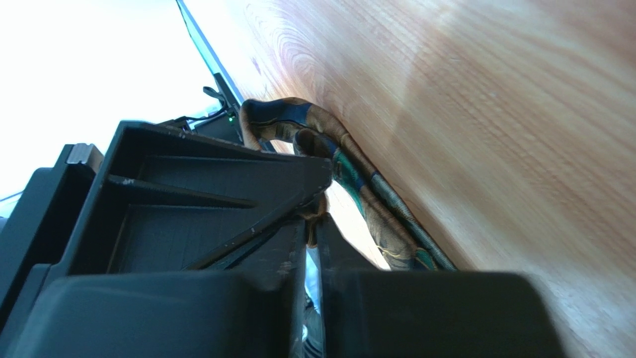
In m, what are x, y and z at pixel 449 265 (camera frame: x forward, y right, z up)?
(0.121, 0.051, -0.033)

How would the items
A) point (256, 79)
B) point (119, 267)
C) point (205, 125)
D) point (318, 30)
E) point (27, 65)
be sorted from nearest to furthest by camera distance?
point (119, 267) < point (318, 30) < point (256, 79) < point (205, 125) < point (27, 65)

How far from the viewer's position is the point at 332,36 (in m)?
0.125

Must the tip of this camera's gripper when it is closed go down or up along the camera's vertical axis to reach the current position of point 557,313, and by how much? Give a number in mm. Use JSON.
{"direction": "down", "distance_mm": 18}

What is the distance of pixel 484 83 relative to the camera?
2.84 inches

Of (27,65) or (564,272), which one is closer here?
(564,272)

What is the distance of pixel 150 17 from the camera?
0.604 meters

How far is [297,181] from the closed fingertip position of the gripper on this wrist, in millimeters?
26

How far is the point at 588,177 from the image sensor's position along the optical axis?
6.0 centimetres

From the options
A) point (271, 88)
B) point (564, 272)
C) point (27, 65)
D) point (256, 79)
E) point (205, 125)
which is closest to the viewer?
point (564, 272)

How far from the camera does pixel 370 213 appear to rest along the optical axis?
150 mm

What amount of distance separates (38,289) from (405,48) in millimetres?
121

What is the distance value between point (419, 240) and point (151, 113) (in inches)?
27.09

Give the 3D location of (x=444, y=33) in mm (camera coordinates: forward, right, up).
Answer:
(76, 31, 34)

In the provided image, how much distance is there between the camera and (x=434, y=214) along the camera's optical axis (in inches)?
4.58

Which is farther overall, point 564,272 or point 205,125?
point 205,125

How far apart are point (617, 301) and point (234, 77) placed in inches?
15.34

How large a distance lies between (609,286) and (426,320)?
0.205 feet

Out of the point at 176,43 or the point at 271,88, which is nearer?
the point at 271,88

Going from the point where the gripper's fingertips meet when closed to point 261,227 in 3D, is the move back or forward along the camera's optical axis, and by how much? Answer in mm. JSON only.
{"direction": "back", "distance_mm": 32}

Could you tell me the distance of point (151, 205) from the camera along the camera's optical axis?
119mm

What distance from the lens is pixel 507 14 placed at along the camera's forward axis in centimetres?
6.0

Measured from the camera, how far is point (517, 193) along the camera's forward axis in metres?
0.077

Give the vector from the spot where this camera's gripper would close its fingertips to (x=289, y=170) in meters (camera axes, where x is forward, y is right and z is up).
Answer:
(-0.018, -0.009, 0.020)

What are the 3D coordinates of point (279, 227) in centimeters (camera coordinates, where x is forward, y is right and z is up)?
(12.3, -1.3, -1.9)

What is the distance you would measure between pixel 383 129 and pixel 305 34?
6.3 centimetres

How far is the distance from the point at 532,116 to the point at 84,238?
124mm
